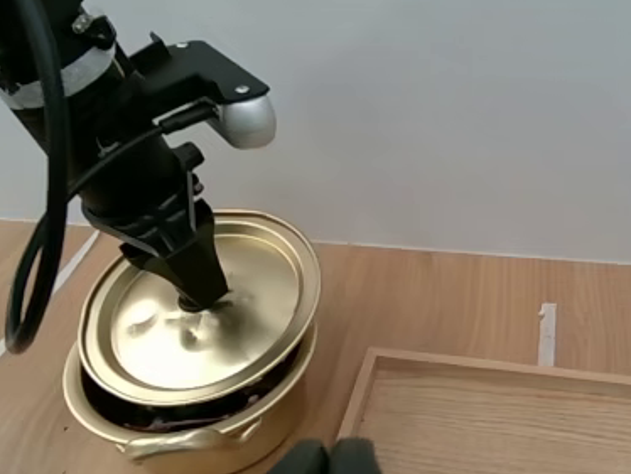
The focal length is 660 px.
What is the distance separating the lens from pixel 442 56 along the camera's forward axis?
485 millimetres

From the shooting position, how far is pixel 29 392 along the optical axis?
1.763 feet

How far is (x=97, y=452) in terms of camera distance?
1.565ft

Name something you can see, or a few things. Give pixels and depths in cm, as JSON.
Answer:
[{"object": "tray", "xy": [569, 463], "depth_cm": 39.1}, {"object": "pot", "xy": [181, 429], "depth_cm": 39.5}]

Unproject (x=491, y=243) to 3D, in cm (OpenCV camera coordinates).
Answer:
(15.8, 0.6, 57.6)

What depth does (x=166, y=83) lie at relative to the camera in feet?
1.184

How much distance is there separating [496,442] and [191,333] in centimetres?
21.4

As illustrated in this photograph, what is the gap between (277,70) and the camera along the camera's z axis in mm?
536

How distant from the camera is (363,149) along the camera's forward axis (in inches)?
21.95

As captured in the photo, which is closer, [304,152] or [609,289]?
[609,289]

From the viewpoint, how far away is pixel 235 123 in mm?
350

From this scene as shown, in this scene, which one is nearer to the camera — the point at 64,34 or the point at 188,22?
the point at 64,34

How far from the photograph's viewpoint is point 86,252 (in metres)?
0.682

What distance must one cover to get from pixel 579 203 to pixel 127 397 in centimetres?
37.1

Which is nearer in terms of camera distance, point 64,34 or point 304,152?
point 64,34

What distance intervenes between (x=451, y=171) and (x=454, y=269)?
89mm

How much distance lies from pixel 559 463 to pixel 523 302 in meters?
0.161

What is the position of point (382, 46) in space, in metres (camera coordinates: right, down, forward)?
(0.051, -0.141, 0.496)
